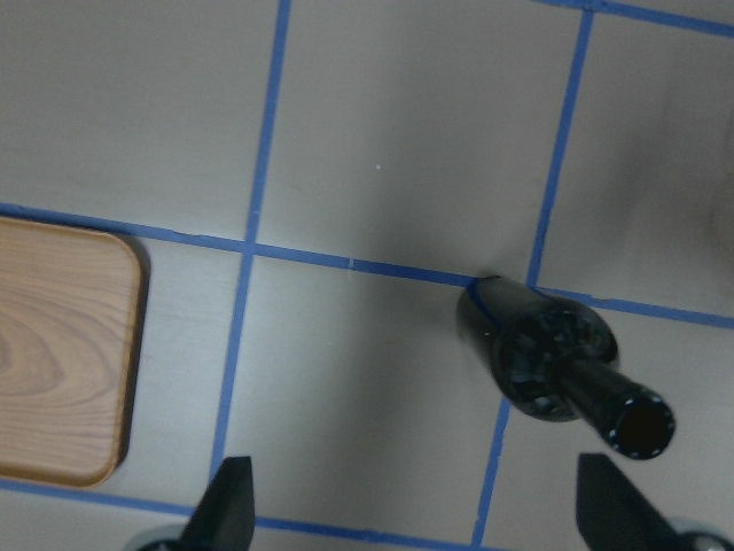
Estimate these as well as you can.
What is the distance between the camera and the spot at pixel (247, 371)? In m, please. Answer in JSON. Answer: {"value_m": 0.459}
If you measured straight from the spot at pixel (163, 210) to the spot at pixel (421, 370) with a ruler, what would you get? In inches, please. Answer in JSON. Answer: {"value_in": 10.1}
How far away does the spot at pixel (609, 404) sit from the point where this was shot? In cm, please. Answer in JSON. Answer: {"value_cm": 22.6}
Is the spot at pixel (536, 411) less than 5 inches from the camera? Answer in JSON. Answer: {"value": false}
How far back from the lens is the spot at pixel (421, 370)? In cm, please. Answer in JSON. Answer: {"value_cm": 46.2}
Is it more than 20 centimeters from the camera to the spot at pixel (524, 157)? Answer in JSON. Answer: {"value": true}
